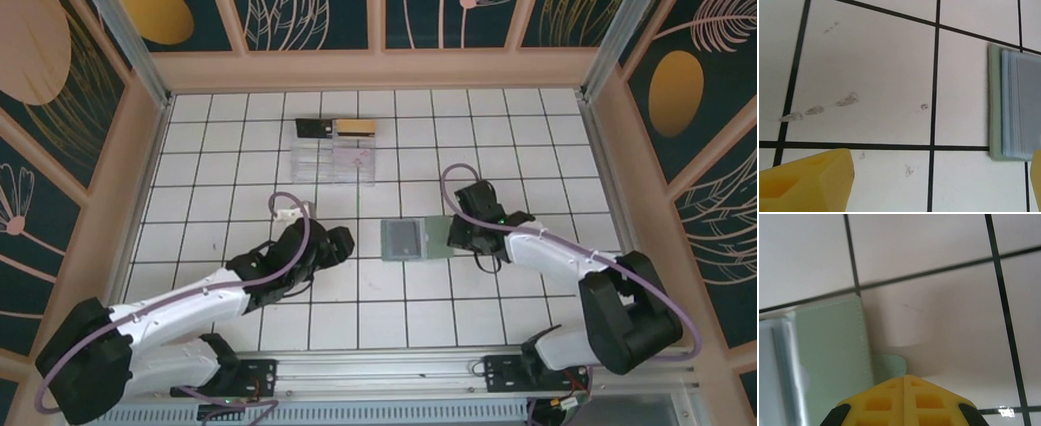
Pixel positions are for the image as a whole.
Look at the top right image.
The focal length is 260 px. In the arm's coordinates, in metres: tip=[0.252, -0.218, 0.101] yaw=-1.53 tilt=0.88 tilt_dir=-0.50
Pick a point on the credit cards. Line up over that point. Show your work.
Credit cards: at (1030, 109)
Going straight down, the gripper lands at: (869, 150)
Offset right in the picture ≈ 0.149 m
Offset up in the picture ≈ 0.034 m
Picture right, in the arm's axes = (cos(yaw), sin(yaw)) = (cos(-1.53), sin(-1.53)) = (0.041, -0.999)
Picture up, in the arm's axes = (-sin(yaw), cos(yaw)) = (0.999, 0.041)
Move = offset right × picture right + offset up × picture up = 0.149 × (0.041, -0.999) + 0.034 × (0.999, 0.041) = (0.040, -0.147) m
Goal = tip + move = (0.252, -0.218) + (0.040, -0.147) = (0.292, -0.365) m
Length of the move = √(0.040² + (-0.147)²) = 0.152 m
Already lined up (within 0.02 m)? 0.152 ≥ 0.02, so no
